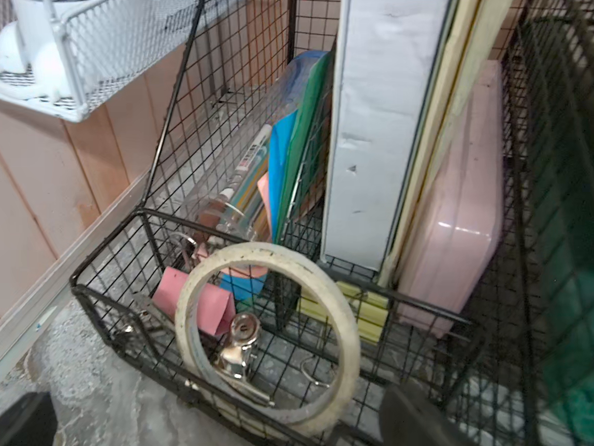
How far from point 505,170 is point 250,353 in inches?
6.26

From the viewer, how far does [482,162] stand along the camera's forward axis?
0.20m

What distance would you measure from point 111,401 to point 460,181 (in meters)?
0.22

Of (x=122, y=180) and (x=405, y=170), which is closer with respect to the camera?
(x=405, y=170)

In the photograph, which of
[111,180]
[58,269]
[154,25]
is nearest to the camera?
[154,25]

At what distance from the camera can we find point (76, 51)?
0.457 feet

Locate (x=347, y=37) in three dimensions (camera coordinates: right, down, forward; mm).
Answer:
(20, -75, 155)

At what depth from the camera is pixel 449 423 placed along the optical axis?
7.5 centimetres

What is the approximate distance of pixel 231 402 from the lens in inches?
6.45

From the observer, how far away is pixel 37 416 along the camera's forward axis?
0.07 m

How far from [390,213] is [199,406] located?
0.14m

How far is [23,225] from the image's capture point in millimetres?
255

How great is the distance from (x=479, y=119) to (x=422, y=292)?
10.2cm

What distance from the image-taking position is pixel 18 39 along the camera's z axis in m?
0.17

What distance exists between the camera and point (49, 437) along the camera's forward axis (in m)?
0.07

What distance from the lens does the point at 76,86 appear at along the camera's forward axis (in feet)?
0.47

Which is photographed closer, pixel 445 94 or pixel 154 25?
pixel 445 94

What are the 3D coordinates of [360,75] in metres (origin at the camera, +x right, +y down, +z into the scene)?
(0.027, -0.063, 0.165)

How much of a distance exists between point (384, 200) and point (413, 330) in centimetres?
8.0

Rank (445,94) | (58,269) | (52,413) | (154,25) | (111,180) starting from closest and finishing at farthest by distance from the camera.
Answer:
1. (52,413)
2. (445,94)
3. (154,25)
4. (58,269)
5. (111,180)

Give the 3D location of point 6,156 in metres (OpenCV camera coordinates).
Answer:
(-0.227, -0.048, 0.229)

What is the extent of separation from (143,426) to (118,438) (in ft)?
0.05

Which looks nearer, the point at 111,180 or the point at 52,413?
the point at 52,413
